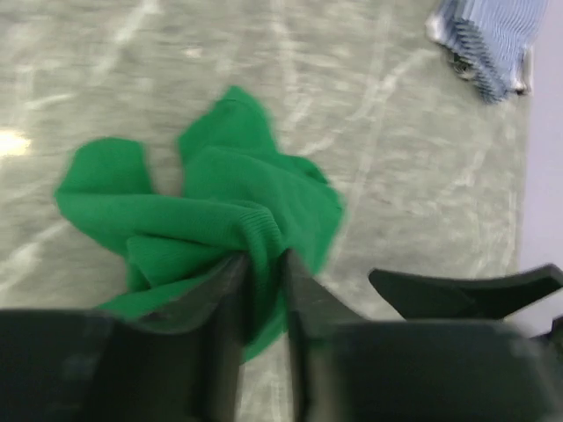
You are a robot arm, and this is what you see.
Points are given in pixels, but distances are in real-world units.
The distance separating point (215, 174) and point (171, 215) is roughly 5.8cm.
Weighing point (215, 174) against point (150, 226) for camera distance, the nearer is point (150, 226).
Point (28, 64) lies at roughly 21.2cm from the camera.
